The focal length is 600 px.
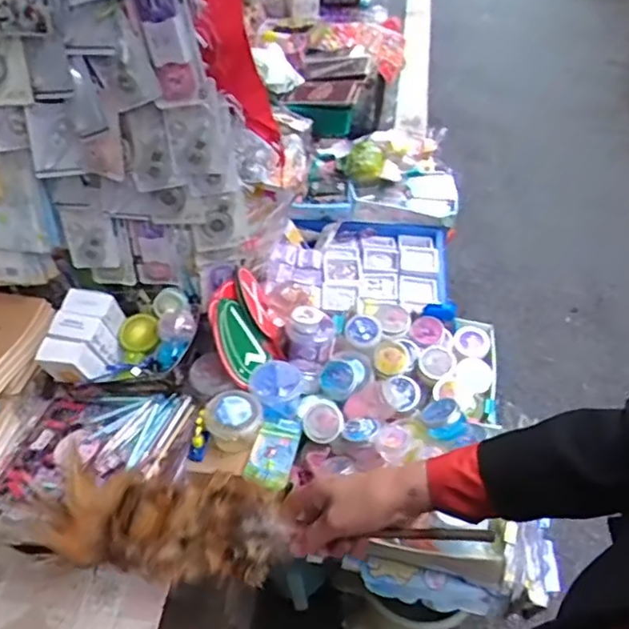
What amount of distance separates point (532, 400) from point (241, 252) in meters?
1.001

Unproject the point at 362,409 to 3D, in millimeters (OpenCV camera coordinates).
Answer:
(84, 168, 1066)

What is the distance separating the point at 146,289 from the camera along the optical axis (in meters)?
1.231

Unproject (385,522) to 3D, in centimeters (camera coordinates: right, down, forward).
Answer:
(5.9, 17.4, 50.2)

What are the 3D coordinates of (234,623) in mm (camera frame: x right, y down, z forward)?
(-156, 607, 1173)

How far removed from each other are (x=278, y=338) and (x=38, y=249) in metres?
0.479

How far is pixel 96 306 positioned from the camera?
3.596 feet

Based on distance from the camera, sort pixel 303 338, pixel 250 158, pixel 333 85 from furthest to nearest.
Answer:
pixel 333 85
pixel 250 158
pixel 303 338

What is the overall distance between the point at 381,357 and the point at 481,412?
0.214 m

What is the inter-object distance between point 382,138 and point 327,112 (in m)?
0.190

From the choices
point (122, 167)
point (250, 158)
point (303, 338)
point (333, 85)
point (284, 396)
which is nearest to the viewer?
point (122, 167)

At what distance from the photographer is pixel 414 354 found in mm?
1185

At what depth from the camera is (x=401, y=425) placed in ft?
3.499

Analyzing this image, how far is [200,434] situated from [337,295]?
1.672 feet

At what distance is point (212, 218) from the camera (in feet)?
3.563

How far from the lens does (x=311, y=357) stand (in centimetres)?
119.6

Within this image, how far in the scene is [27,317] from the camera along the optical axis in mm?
1147

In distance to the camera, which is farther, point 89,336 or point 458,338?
point 458,338

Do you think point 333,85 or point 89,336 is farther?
point 333,85

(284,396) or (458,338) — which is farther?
(458,338)

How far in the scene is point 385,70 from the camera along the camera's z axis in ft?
7.187

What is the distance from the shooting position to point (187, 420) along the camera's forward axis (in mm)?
1038

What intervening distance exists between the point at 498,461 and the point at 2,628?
1.157m
